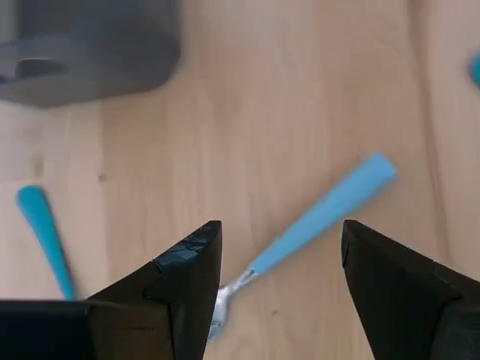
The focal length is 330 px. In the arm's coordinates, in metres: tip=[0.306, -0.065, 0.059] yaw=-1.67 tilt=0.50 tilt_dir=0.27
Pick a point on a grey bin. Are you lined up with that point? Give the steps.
Grey bin: at (39, 53)
Where the gripper would land: (292, 232)
Error right in the picture ≈ -0.101 m
Error up in the picture ≈ 0.077 m
Picture right, in the arm's axes = (cos(yaw), sin(yaw)) = (cos(-1.67), sin(-1.67)) = (-0.099, -0.995)
Picture up, in the arm's axes = (-sin(yaw), cos(yaw)) = (0.995, -0.099)
Move = error right · picture right + error up · picture up = -0.101 · (-0.099, -0.995) + 0.077 · (0.995, -0.099) = (0.087, 0.093) m
Target = tip + move = (0.306, -0.065) + (0.087, 0.093) = (0.393, 0.028) m
Length of the move = √(0.087² + 0.093²) = 0.127 m
Lined up (within 0.02 m)? 0.127 ≥ 0.02, so no
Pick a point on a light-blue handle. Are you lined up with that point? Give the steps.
Light-blue handle: at (370, 176)
Where the gripper would land: (292, 232)
Error right in the picture ≈ 0.039 m
Error up in the picture ≈ 0.028 m
Picture right, in the arm's axes = (cos(yaw), sin(yaw)) = (cos(-1.67), sin(-1.67)) = (-0.099, -0.995)
Picture up, in the arm's axes = (-sin(yaw), cos(yaw)) = (0.995, -0.099)
Move = error right · picture right + error up · picture up = 0.039 · (-0.099, -0.995) + 0.028 · (0.995, -0.099) = (0.024, -0.042) m
Target = tip + move = (0.306, -0.065) + (0.024, -0.042) = (0.330, -0.107) m
Length of the move = √(0.024² + (-0.042)²) = 0.048 m
Lined up (within 0.02 m)? 0.048 ≥ 0.02, so no
